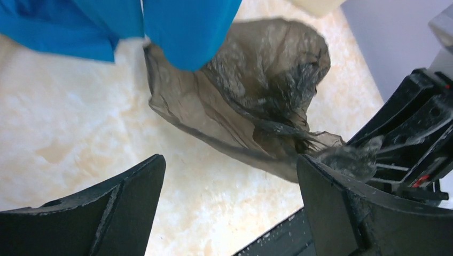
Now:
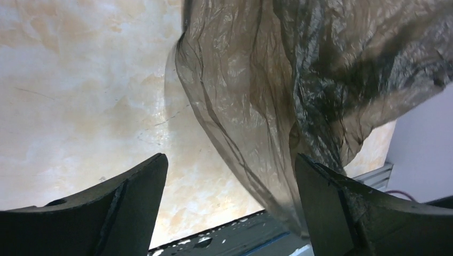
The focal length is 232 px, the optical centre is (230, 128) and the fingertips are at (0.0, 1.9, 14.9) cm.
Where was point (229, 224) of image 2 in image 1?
[255, 242]
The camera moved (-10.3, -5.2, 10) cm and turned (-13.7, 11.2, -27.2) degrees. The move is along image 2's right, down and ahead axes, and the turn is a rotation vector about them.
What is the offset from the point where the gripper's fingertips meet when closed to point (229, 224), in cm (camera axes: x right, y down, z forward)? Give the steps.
Match in image 1: (255, 242)
Lens distortion: small
Corrected for the turn = (255, 242) rotated by (13.7, -11.2, 27.2) degrees = (172, 171)
Shift in x = 172 − 229 = -57 px
Pixels from centre = 172 − 230 = -58 px
Depth = (focal length × move right − pixels from centre × move ahead) ÷ shift = (232 × (-10.3) − (-58) × 10) ÷ (-57) = (-2389.6 − (-580)) ÷ (-57) = -1809.6 ÷ (-57) = 31.7 cm
Right of the camera ≈ -0.1 cm
Down from the camera ≈ 13.4 cm
Offset = (right, down, depth) − fingertips = (-0.1, 13.4, 31.7) − (0.0, 1.9, 14.9) = (-0.1, 11.5, 16.8) cm
If I closed now, would that point be between the fingertips? no
